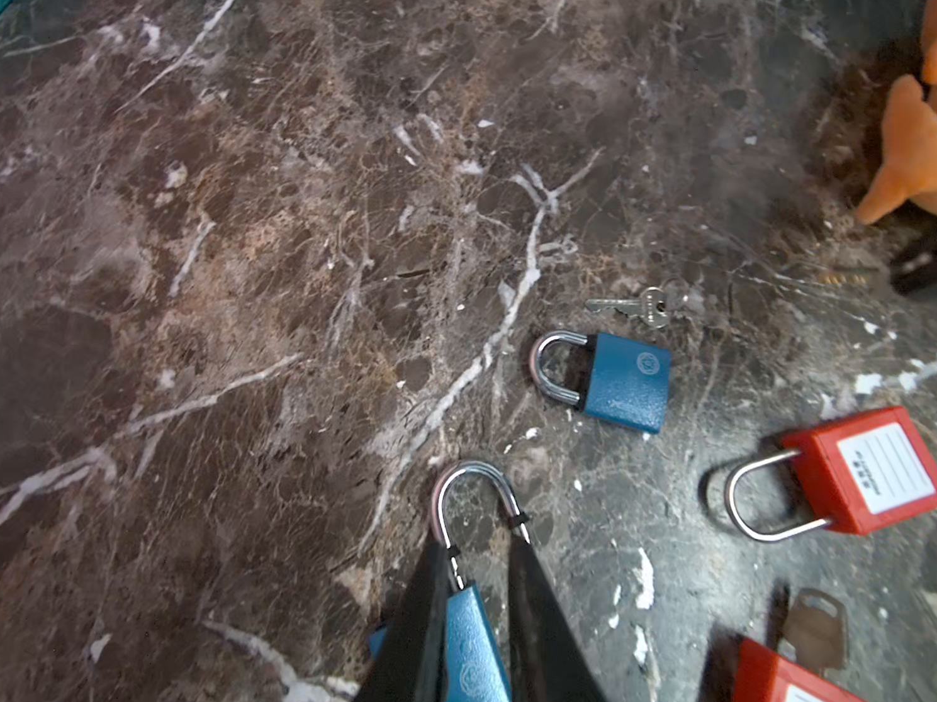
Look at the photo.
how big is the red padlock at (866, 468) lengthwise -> 85 millimeters.
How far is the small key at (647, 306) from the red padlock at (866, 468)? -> 106 millimeters.
